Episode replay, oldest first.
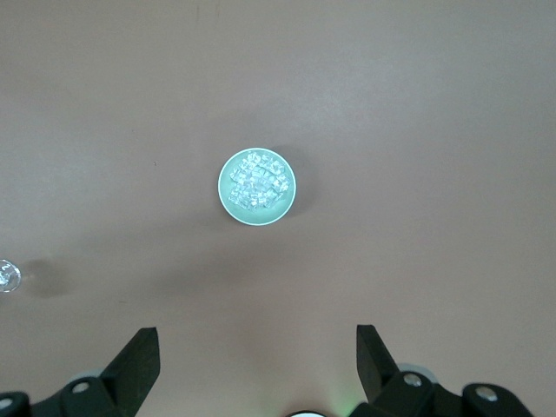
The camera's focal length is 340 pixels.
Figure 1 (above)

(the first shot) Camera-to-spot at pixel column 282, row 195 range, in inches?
23.5 in.
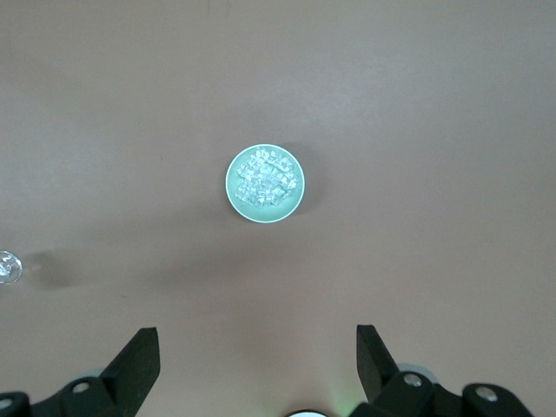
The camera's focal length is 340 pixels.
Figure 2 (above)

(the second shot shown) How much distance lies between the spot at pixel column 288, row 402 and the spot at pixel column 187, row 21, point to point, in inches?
30.0 in.
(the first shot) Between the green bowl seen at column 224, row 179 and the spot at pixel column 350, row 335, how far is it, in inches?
15.7 in.
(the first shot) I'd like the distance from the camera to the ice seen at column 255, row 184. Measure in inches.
23.6 in.
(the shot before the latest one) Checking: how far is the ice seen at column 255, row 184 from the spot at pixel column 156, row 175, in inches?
7.6 in.
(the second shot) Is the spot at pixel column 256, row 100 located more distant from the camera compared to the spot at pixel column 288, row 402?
No.
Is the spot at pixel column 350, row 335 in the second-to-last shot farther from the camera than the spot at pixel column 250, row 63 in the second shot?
Yes.
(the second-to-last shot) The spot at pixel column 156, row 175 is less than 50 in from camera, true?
Yes.
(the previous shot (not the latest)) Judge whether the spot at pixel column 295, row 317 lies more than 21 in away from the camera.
Yes.
